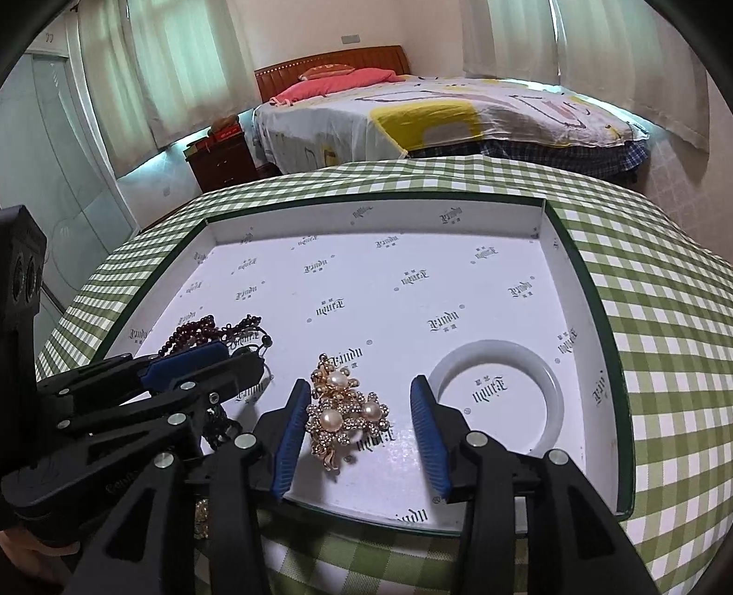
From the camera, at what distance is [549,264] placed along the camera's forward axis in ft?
0.57

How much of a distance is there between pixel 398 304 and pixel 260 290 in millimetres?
109

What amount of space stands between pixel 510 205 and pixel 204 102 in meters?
2.46

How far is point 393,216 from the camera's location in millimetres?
227

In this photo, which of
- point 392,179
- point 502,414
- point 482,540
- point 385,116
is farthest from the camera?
point 385,116

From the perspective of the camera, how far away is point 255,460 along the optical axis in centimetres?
6.8

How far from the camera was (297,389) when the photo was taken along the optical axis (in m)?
0.11

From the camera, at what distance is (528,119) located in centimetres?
48.3

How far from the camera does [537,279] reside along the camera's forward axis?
170 mm

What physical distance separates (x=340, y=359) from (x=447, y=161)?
36.1cm

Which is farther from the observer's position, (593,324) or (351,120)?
(351,120)

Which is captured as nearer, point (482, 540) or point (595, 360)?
point (482, 540)

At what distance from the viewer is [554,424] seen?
10.2 centimetres

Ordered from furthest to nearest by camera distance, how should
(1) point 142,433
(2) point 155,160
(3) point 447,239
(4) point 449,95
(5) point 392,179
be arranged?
(2) point 155,160 > (4) point 449,95 > (5) point 392,179 > (3) point 447,239 > (1) point 142,433

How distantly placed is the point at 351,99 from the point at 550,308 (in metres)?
0.74

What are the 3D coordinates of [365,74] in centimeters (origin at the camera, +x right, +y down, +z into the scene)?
(0.3, -168.0, 164.4)

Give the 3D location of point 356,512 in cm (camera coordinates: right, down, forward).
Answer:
(-0.4, 9.0, 9.4)

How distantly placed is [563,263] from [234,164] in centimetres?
218.7

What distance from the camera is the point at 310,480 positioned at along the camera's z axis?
0.356ft

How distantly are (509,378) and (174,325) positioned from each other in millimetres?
251

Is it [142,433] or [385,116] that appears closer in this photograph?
[142,433]

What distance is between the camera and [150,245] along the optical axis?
373 mm

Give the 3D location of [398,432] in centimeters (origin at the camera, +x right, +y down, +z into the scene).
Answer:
(1.5, 6.2, 11.9)
